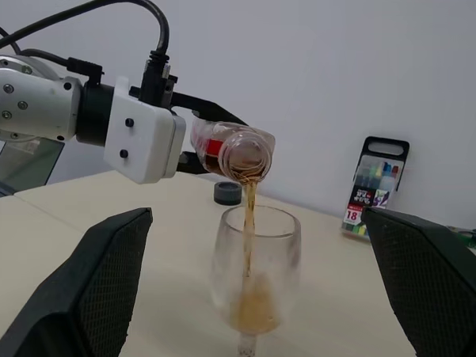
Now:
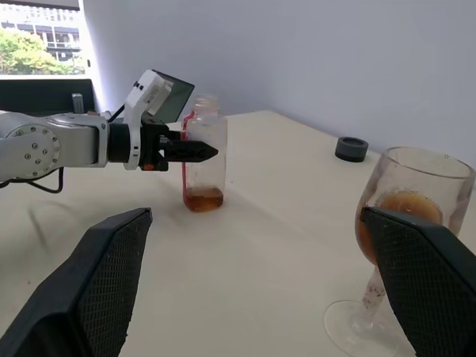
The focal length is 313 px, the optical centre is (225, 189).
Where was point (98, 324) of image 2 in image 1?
on the gripper
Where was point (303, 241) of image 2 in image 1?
[181, 304]
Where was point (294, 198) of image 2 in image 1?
[172, 256]
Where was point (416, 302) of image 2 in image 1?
on the gripper
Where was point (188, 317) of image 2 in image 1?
out of view
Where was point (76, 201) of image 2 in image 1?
out of view
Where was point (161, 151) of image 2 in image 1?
moved
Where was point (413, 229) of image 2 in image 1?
on the gripper
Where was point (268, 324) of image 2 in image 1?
out of view
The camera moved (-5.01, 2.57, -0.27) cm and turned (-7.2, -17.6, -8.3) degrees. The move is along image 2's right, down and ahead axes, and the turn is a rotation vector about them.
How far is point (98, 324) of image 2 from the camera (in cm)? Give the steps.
Match in image 1: it moves with the camera, so can't triangulate
Depth ≈ 6.5 cm
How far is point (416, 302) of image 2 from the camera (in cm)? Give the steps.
Match in image 1: it moves with the camera, so can't triangulate
Depth ≈ 7.5 cm
